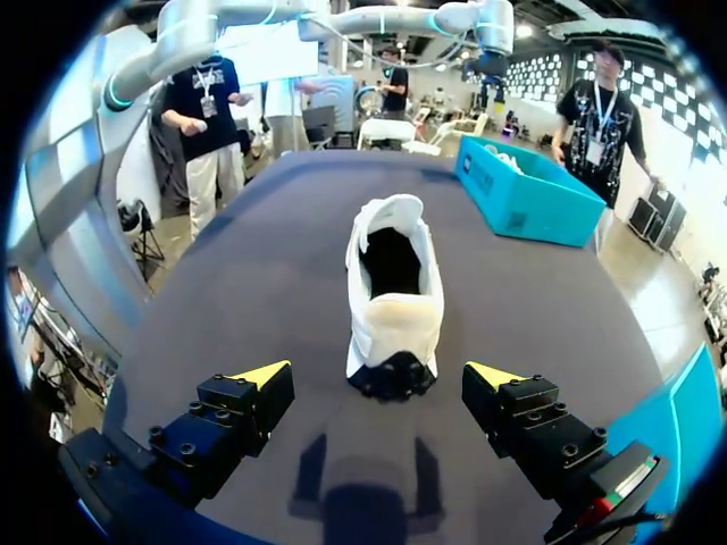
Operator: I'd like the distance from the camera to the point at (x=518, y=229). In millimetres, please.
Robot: 430
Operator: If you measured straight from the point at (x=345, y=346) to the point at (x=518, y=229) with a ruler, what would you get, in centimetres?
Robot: 41.0
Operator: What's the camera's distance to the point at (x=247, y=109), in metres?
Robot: 2.811
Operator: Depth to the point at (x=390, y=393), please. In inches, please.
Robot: 8.6
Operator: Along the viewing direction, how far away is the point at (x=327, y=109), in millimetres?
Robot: 2397
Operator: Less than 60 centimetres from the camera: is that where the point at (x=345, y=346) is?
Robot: yes
